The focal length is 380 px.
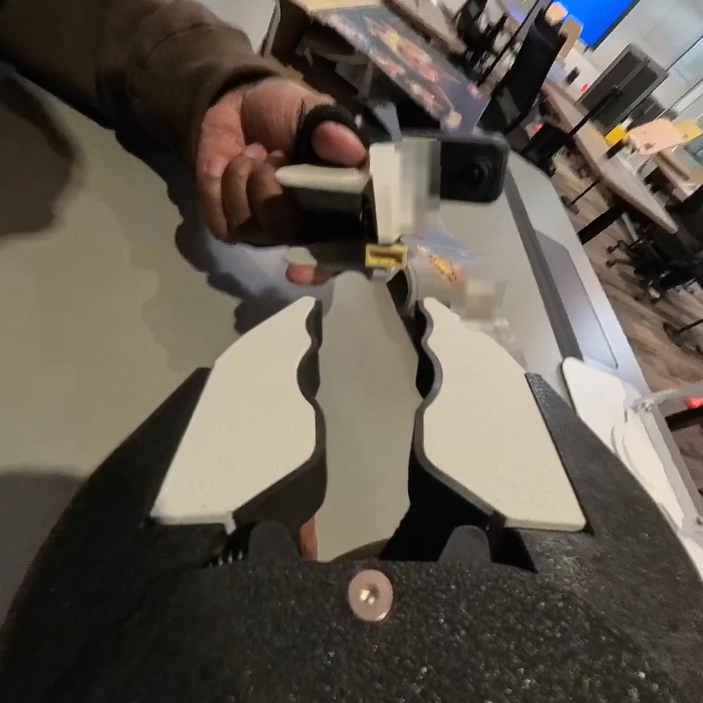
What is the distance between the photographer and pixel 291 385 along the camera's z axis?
0.296ft

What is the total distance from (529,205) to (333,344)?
0.562m

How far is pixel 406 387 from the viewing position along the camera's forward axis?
311 millimetres

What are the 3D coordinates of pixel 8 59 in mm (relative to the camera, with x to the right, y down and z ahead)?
(-238, -206, 268)

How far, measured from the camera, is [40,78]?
0.273m

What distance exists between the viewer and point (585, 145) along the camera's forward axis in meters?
2.080

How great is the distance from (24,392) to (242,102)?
0.196m

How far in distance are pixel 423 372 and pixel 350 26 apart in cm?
52.4

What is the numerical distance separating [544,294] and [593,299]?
0.147 meters

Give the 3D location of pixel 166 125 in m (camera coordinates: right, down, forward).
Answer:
(-0.125, -0.156, 0.259)

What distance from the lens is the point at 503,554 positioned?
0.067 metres

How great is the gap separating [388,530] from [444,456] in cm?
19.4

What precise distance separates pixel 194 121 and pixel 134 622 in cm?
27.3

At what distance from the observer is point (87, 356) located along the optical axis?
212 millimetres

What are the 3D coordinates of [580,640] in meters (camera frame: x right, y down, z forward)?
(0.028, 0.035, 0.048)

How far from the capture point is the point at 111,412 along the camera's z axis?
0.674ft

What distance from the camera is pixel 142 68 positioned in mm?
244

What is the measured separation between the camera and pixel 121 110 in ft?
0.911
